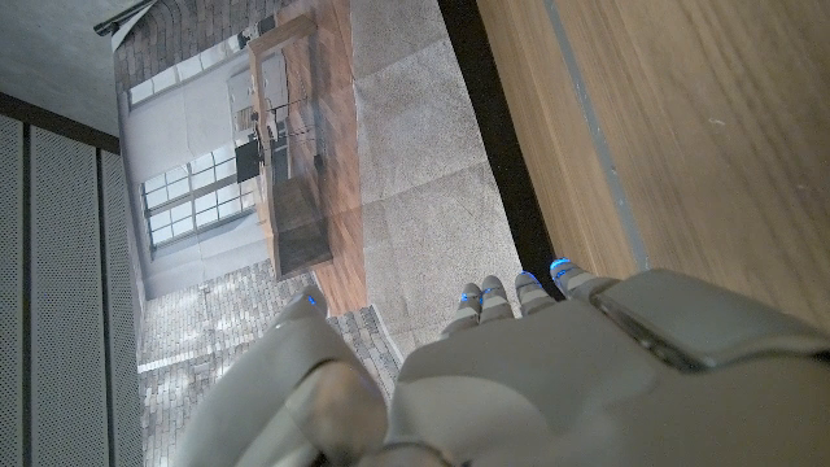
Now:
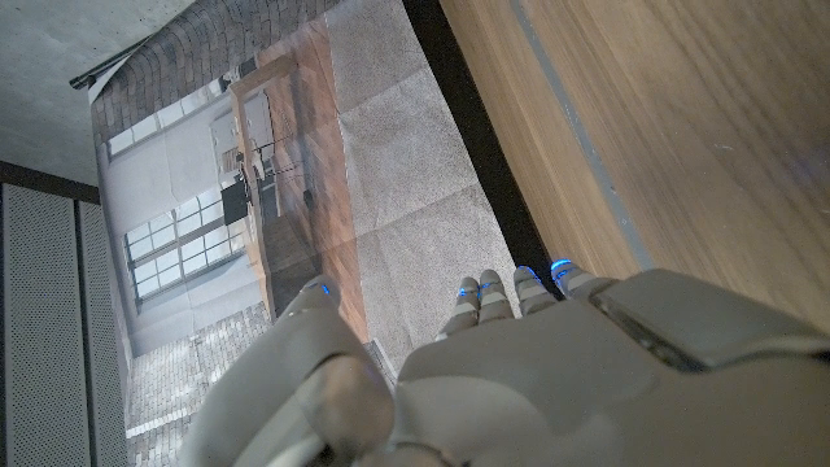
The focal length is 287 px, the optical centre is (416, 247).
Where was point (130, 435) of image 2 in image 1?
[141, 370]
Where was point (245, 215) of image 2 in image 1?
[257, 175]
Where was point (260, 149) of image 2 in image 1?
[274, 110]
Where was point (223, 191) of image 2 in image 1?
[237, 149]
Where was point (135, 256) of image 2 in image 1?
[151, 205]
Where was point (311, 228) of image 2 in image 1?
[320, 193]
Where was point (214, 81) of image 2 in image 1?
[233, 36]
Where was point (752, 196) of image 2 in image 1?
[737, 173]
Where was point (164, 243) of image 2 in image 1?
[178, 194]
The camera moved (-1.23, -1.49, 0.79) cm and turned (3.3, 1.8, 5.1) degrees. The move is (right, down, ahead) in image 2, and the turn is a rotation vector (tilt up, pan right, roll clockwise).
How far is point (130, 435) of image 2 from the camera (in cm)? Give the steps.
In image 1: (141, 370)
Lens distortion: small, but non-square pixels can throw off triangulation
Depth ~ 55.7 cm
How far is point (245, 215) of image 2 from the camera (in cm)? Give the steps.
In image 1: (257, 175)
Lens distortion: small
Corrected for the turn = (257, 175) rotated by (-3.3, -1.8, -5.1) degrees = (242, 206)
Parallax in y = 206 - 215 = -9 px, too small to triangulate
Depth ~ 57.8 cm
